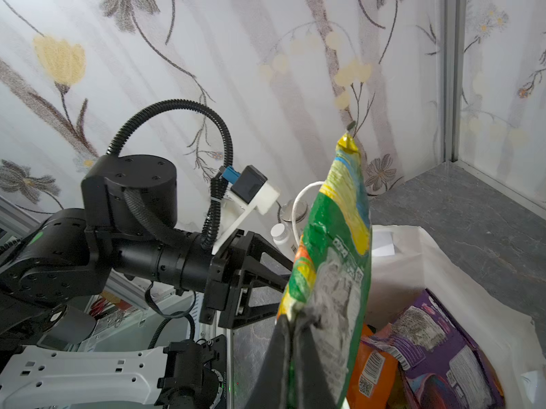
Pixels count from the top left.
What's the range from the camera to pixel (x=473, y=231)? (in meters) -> 0.466 meters.
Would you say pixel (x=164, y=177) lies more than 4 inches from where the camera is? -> Yes.
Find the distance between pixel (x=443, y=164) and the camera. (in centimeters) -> 61.6 centimeters.
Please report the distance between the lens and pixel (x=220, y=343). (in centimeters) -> 56.4 centimeters.
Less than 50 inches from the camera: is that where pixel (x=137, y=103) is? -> Yes.
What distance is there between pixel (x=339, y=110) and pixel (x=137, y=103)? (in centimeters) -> 43.9 centimeters.
